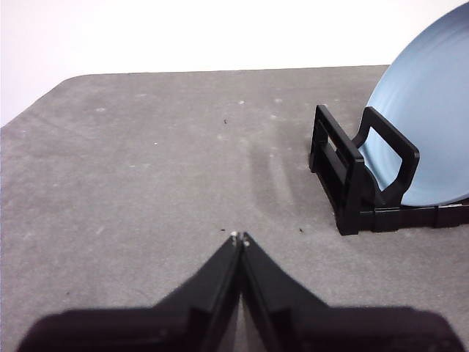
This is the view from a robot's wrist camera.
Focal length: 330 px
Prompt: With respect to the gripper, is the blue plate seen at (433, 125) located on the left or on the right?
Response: right

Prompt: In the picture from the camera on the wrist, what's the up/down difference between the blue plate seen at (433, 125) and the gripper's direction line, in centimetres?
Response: up by 0.3

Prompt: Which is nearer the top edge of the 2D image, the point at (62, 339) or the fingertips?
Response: the fingertips

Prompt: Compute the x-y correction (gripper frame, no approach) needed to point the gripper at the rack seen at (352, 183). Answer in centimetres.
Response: right by 9.3 / down by 3.1

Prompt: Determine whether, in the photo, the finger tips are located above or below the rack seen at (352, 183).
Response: below

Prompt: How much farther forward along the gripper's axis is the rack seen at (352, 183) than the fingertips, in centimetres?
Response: 14.2

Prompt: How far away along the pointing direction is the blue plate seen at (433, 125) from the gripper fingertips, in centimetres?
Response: 21.4

